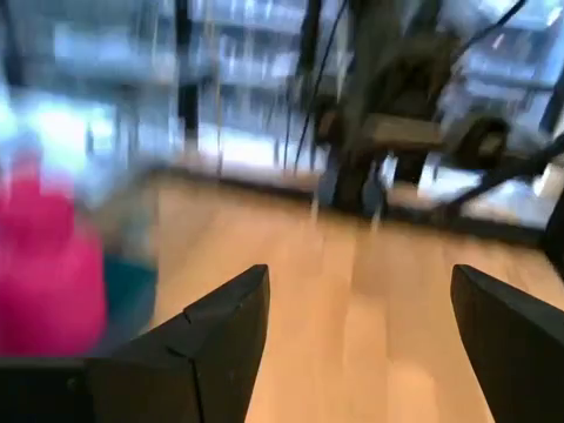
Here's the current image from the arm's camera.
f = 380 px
How far back from the lens is the point at [435, 120]? Tell me briefly. The camera is 375 millimeters from the point at [435, 120].
How much further from the lens than the point at [257, 334] is the point at [264, 206]? Tell me briefly. The gap is 588 millimeters.
Looking at this photo, what's the depth of the point at [331, 284]? Tell me briefly. I'd say 508 millimeters.
How far from the point at [556, 274] is the point at [227, 277]? Tell me briefly. My estimate is 543 millimeters.
What's the camera's distance to the point at [121, 402]? Tell me briefly. Roughly 45 millimeters from the viewpoint.
Distance of the point at [227, 277] from the lens? Tell me briefly. It's 494 millimeters away.
Roughly how far is the point at [331, 284] from the point at [257, 334] in the actual scene? Tell me briefly. Close to 428 millimeters.
